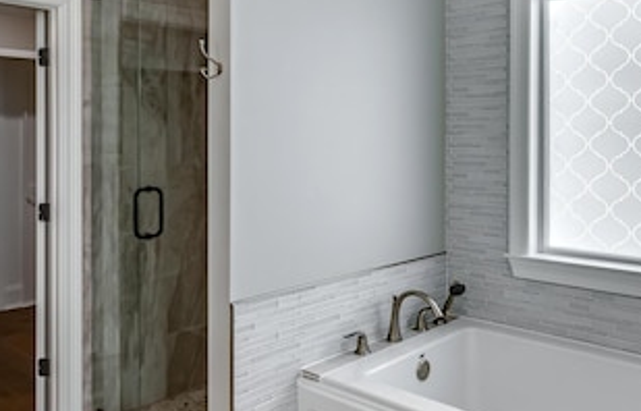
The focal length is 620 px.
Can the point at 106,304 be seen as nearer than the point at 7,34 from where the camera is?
Yes

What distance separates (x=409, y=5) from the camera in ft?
8.07

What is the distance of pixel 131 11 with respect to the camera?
286 cm

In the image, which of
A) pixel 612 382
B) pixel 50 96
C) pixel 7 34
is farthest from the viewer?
pixel 7 34

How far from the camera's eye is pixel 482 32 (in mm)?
2491

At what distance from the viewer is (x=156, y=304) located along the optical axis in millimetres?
2963

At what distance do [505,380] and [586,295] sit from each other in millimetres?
465

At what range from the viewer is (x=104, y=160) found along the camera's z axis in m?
3.00

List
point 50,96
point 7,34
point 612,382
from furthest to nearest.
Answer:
point 7,34
point 50,96
point 612,382

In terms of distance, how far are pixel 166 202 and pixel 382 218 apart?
3.30 ft

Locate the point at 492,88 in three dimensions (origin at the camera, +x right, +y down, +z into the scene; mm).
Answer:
(718, -486, 2477)

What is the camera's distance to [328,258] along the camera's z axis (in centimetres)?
225

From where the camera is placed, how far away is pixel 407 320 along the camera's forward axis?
8.37 feet

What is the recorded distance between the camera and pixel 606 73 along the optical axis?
7.21ft

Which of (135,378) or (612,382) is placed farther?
(135,378)

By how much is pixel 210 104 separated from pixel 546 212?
1.34 meters

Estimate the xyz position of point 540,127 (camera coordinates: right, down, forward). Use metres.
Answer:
(0.88, -0.31, 2.37)

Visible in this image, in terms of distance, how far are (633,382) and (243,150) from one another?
1516 millimetres

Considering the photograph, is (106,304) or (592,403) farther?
(106,304)

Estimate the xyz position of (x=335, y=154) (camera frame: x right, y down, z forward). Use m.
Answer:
(0.06, -0.18, 2.24)

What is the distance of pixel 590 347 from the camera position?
2.20 m

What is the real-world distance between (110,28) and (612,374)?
8.27ft

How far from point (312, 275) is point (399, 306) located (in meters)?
0.41
